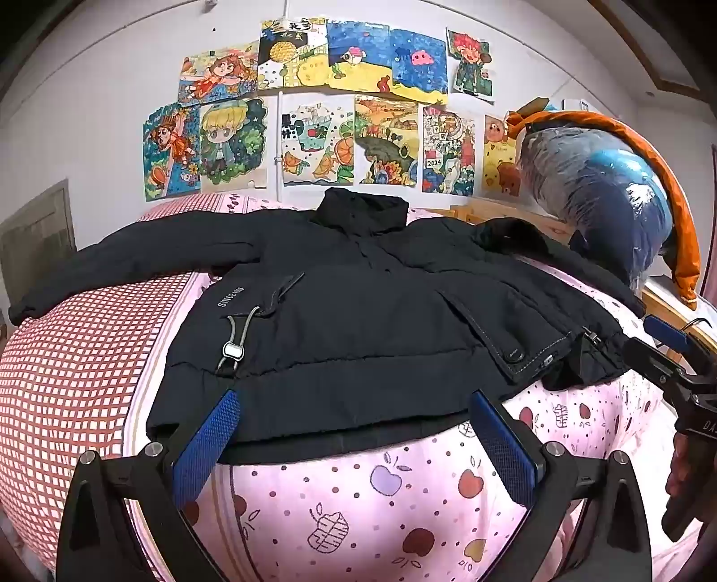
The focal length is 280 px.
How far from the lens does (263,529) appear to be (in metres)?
0.09

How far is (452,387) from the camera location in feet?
0.48

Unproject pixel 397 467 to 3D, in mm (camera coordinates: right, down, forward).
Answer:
(22, 80, 124)

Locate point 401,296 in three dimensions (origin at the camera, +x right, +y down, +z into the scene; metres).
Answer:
(0.035, -0.011, 0.206)

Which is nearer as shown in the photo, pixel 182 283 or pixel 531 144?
pixel 182 283

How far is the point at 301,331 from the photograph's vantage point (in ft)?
0.56

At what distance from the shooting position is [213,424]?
0.09 metres

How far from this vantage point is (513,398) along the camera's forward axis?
16.9cm

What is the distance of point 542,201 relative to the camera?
664 millimetres

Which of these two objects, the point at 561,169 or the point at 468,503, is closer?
the point at 468,503

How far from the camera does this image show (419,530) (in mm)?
94

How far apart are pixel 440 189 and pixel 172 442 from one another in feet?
3.91

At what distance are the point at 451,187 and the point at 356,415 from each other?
45.49 inches

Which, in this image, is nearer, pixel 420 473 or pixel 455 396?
pixel 420 473

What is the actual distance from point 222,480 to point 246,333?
8.9cm

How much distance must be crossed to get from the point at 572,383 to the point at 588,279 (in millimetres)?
350

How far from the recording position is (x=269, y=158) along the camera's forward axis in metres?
0.85
